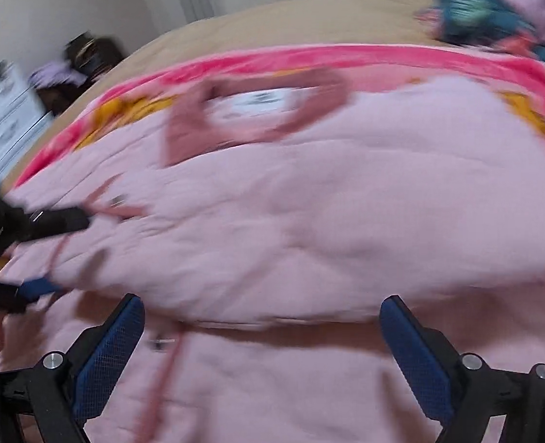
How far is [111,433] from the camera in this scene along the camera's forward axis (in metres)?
0.131

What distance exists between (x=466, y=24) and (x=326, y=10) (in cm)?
62.3

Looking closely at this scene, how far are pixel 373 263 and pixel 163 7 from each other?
137.72 inches

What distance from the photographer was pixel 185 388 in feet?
0.501

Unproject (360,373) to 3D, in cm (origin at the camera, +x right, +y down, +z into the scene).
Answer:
(4.8, 8.1, 14.0)

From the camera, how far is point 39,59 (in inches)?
53.00

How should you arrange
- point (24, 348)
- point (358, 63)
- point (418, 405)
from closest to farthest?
point (418, 405) < point (24, 348) < point (358, 63)

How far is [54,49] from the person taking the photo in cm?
145.3

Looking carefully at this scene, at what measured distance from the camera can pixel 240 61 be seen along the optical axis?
54.4 centimetres

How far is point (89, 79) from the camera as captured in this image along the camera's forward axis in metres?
1.419

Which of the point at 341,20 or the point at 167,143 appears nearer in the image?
the point at 167,143

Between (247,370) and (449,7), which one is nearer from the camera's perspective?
(247,370)

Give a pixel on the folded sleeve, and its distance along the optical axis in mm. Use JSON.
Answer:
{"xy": [338, 237], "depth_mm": 152}

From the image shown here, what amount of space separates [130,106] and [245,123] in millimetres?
335

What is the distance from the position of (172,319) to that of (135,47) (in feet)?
10.184

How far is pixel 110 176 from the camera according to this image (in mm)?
323

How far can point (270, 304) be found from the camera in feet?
0.511

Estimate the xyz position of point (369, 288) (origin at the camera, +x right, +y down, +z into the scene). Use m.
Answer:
(0.047, 0.033, 0.137)
